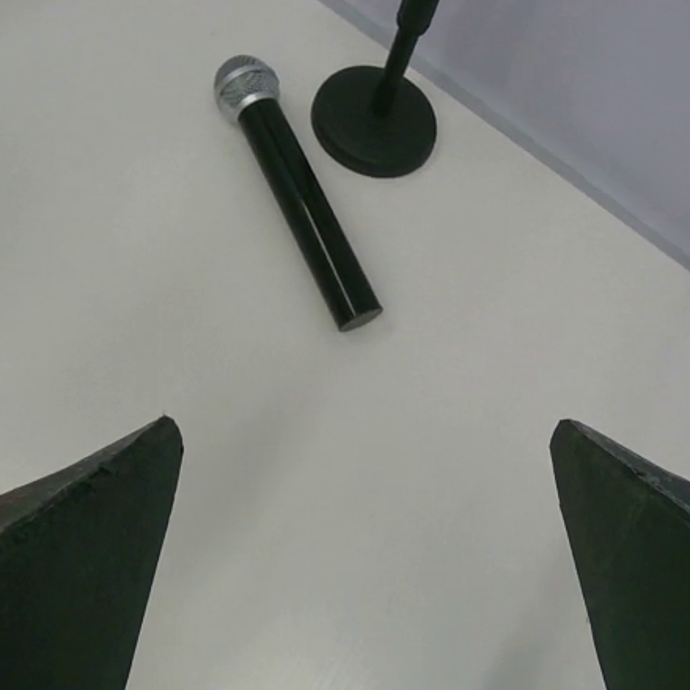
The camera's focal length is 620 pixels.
The along-axis distance from the fingertips to the black microphone near <245, 80> works out to 36.8 centimetres.
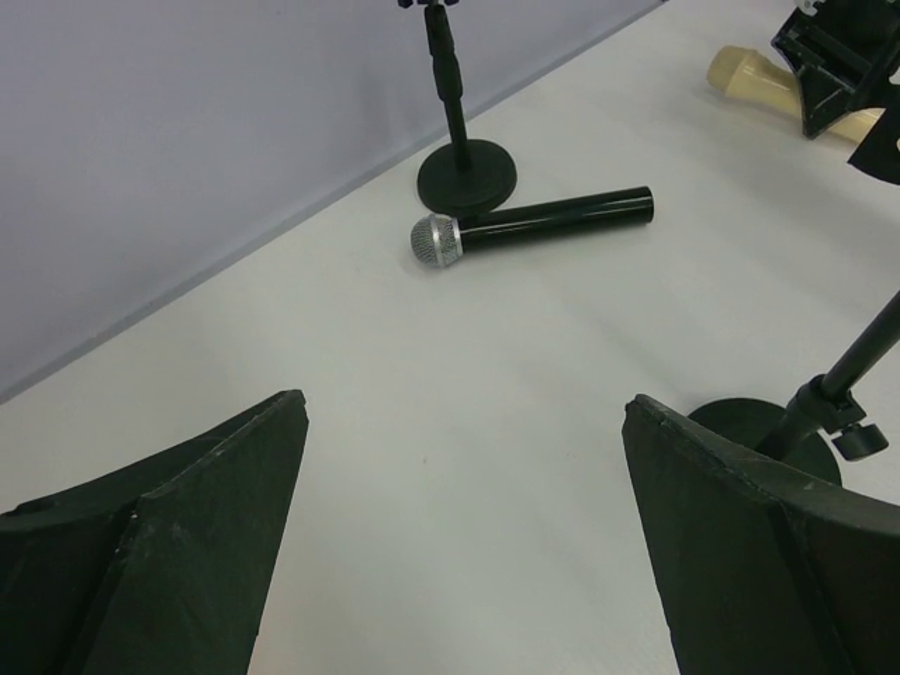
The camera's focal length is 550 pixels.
The along-axis distance from the fingertips to the black microphone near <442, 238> works out to 31.9 centimetres.
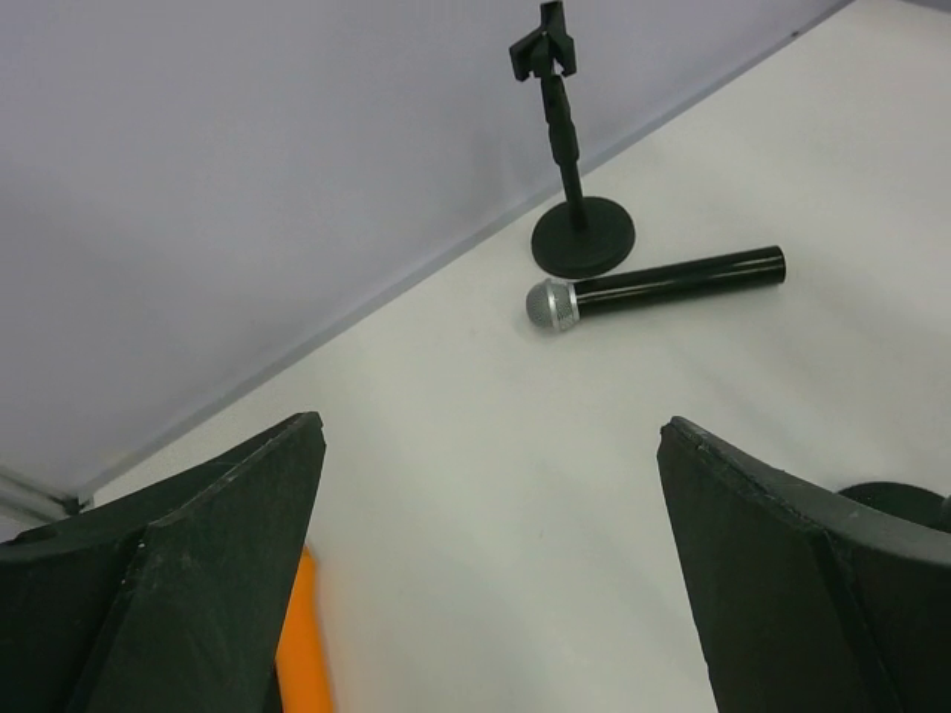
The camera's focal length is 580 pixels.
The along-axis distance from the fingertips to the mic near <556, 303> works out to 29.9 centimetres.
